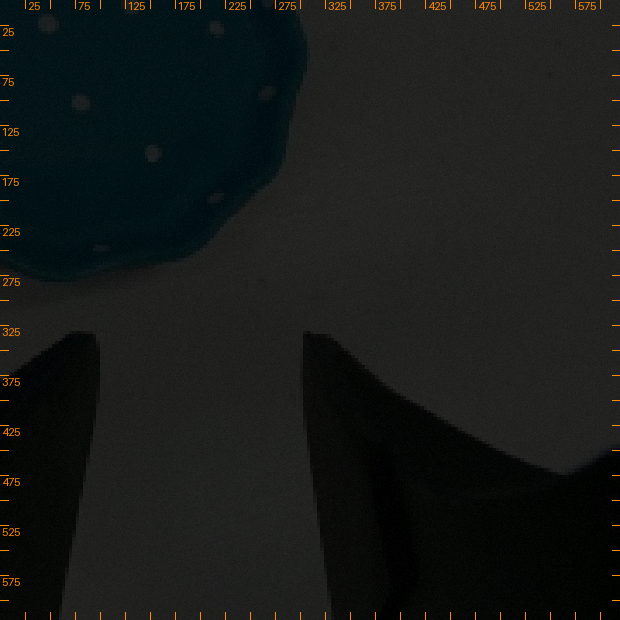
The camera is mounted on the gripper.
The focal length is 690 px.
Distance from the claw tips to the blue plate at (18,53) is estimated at 15.5 cm.
